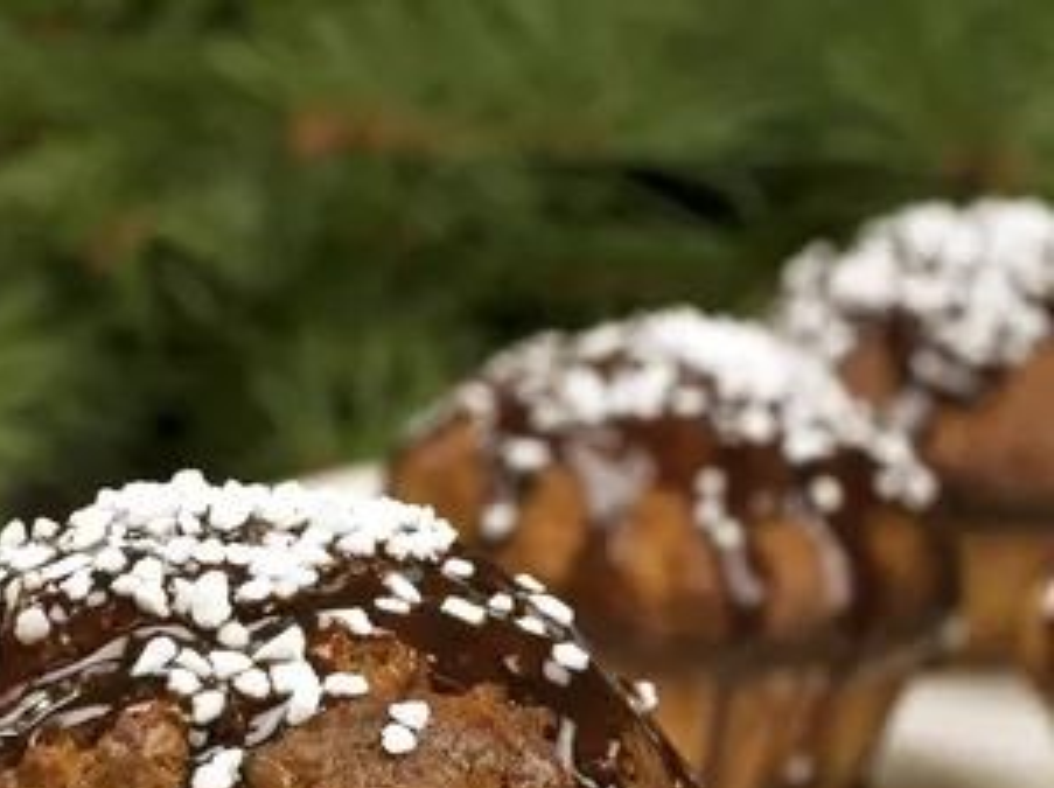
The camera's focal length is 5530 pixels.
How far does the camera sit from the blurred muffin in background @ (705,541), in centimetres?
65.4
